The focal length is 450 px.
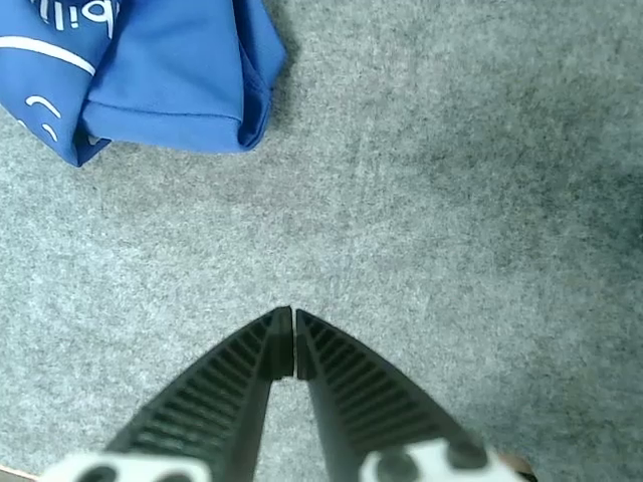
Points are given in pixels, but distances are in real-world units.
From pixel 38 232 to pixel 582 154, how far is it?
305 millimetres

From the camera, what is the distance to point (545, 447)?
245 millimetres

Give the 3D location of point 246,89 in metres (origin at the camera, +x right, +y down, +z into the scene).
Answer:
(-0.034, -0.071, 0.212)

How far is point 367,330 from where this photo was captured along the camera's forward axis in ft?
0.822

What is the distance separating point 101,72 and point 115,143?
6.2 centimetres

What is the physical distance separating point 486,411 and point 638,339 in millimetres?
86

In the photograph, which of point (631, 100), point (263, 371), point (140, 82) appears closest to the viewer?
point (263, 371)

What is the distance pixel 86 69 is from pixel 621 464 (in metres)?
0.331

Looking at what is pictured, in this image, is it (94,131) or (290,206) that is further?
(290,206)

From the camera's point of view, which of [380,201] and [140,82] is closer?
[140,82]

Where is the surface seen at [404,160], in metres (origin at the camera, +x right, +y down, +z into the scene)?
(0.045, -0.043, 0.239)

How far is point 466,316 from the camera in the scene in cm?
24.3

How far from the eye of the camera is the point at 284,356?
4.80 inches

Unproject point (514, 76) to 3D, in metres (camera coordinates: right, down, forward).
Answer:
(0.097, -0.082, 0.227)

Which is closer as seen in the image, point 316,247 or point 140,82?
point 140,82

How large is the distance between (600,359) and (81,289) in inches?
11.55

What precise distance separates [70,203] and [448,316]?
0.740 ft

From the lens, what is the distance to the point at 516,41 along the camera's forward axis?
0.739 feet

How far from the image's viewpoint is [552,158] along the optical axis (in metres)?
0.230

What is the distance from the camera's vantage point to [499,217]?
23.6 cm

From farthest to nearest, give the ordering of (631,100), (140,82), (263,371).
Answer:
(631,100) > (140,82) > (263,371)

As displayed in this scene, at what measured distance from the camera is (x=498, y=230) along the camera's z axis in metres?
0.237

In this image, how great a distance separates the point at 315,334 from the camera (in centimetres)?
12.3
